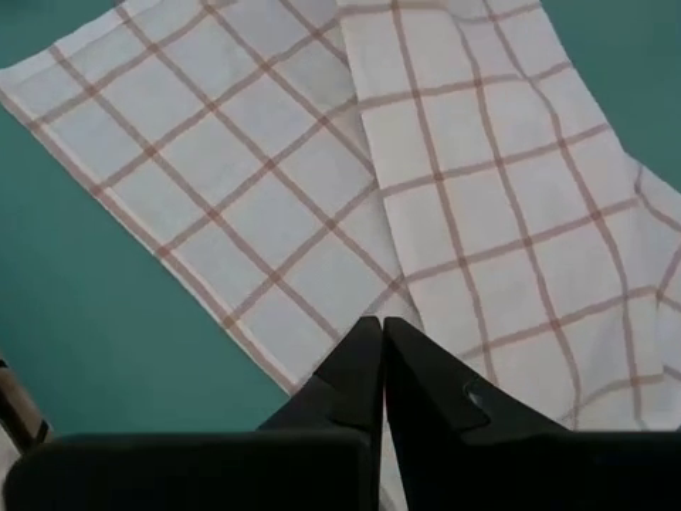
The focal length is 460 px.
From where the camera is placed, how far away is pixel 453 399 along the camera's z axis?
0.066 meters

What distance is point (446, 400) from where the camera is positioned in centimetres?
6.6

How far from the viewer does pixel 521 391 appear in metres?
0.277

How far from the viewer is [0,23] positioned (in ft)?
1.039

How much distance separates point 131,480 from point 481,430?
0.133 ft

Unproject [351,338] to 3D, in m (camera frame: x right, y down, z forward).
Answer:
(0.002, 0.017, 0.092)

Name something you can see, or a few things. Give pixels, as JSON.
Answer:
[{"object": "spread cloth", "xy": [447, 213]}]

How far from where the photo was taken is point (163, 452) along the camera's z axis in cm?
3.5

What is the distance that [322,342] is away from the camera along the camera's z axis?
0.929 ft

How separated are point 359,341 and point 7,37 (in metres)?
0.364

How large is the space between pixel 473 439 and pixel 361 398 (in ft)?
0.057

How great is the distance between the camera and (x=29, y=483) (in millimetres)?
36

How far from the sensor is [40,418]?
0.798ft

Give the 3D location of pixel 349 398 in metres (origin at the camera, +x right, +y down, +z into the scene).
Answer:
(0.001, 0.021, 0.066)
